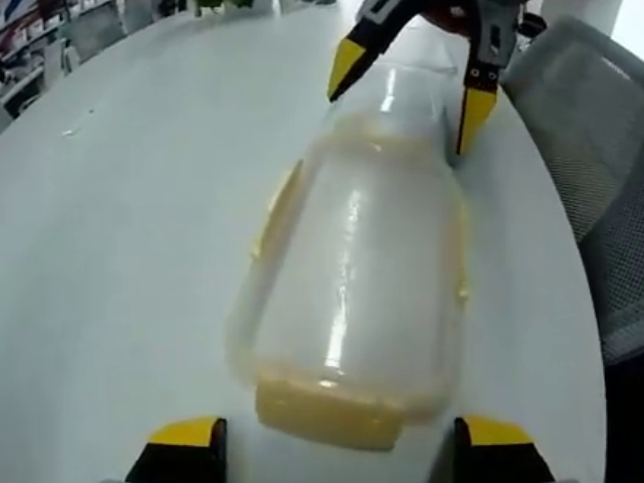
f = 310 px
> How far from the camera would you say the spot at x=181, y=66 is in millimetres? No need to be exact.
415 mm
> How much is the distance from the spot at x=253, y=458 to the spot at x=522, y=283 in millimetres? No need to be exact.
175 mm
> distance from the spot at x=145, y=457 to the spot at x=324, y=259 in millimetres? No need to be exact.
132 mm
